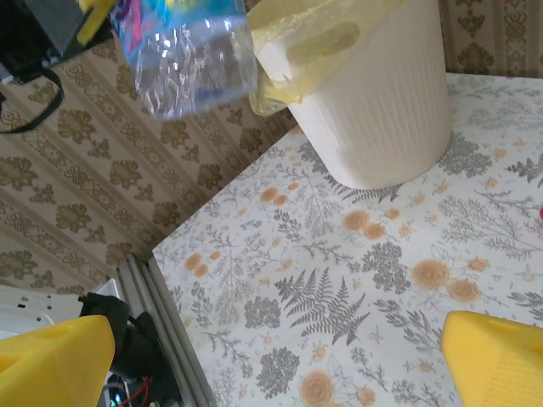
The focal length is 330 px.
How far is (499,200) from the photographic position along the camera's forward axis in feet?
1.399

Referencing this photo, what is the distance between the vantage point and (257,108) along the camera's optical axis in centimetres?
49.8

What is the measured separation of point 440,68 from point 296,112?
0.206 meters

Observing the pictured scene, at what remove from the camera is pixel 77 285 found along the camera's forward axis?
75.5 cm

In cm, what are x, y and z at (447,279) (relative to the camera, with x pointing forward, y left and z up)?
(39.2, -21.0, -9.1)

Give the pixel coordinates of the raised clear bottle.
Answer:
(190, 59)

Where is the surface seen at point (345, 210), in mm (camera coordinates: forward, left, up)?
(551, -123, -11)

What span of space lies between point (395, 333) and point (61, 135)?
0.672 meters

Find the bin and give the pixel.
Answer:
[373, 110]

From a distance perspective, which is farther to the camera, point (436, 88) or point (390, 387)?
point (436, 88)

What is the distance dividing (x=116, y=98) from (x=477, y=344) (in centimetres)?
73.5

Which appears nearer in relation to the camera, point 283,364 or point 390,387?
point 390,387

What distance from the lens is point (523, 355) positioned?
6.5cm

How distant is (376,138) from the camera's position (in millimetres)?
466

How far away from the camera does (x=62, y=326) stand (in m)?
0.082

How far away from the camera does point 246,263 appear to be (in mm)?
579

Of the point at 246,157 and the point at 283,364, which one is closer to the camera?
the point at 283,364

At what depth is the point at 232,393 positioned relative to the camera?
1.404 feet

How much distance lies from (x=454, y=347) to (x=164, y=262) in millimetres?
682
